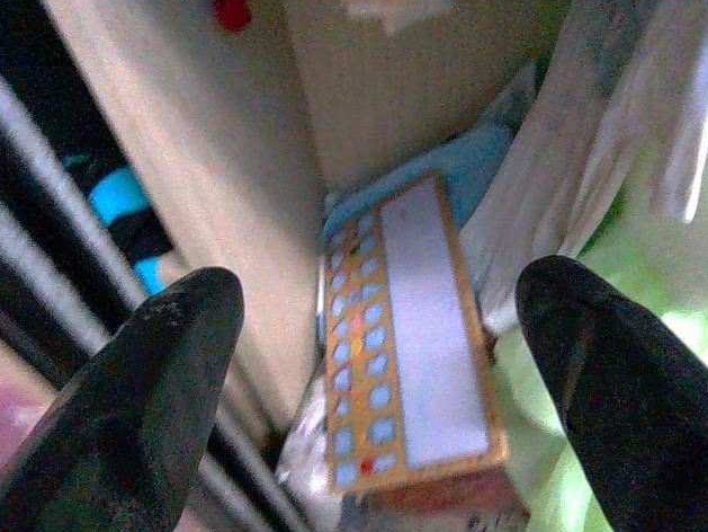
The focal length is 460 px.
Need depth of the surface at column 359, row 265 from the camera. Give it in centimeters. 62.6
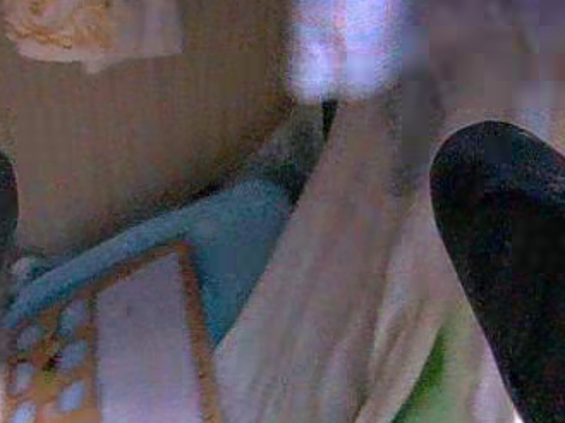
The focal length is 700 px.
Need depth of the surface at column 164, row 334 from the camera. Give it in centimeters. 58.6
